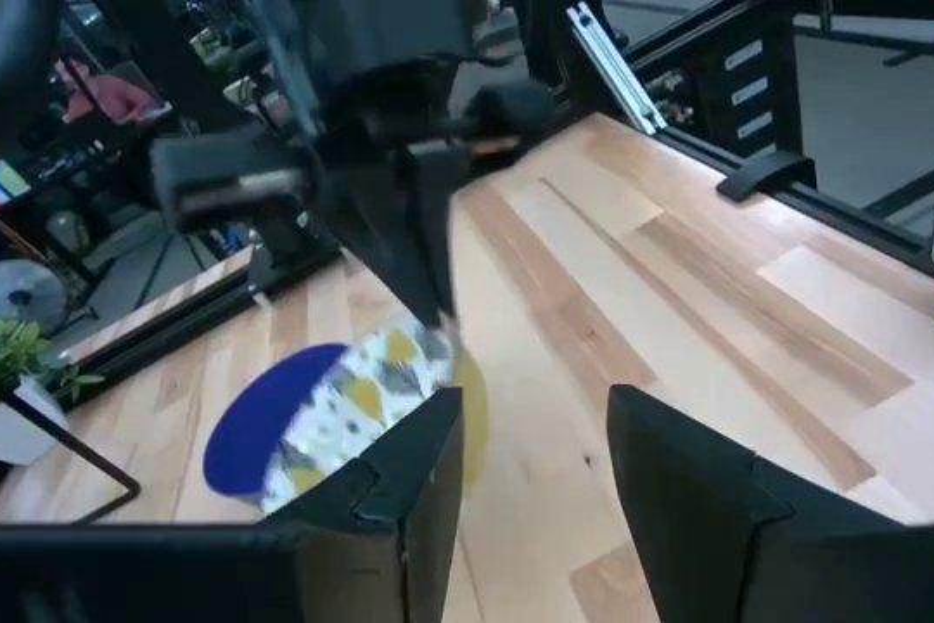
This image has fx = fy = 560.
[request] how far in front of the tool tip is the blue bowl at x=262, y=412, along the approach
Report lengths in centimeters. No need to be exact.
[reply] Around 25 cm
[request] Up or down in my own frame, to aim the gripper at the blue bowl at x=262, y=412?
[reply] Down
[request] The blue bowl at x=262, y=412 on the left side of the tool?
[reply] Yes
